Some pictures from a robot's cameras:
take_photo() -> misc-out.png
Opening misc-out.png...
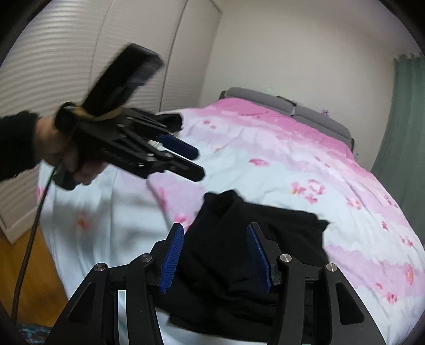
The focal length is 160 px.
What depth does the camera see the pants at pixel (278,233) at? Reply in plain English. Roughly 27.7 cm.
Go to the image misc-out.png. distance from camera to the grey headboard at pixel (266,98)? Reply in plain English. I'd estimate 182.1 cm.
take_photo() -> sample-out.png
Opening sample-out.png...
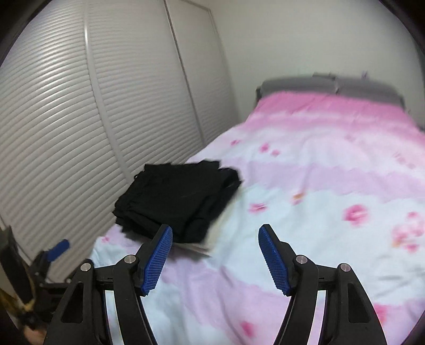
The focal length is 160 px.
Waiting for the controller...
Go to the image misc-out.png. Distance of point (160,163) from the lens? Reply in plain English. About 13.3 cm from the camera.
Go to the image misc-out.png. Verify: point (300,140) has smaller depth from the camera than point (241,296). Nope
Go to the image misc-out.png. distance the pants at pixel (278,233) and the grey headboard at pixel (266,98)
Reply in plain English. 200.6 cm
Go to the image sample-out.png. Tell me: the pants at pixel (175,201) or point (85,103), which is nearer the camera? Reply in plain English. The pants at pixel (175,201), by the look of it.
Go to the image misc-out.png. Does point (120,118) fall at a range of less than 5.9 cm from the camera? Nope
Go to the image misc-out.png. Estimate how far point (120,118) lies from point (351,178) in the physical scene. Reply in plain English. Roughly 94.3 cm.
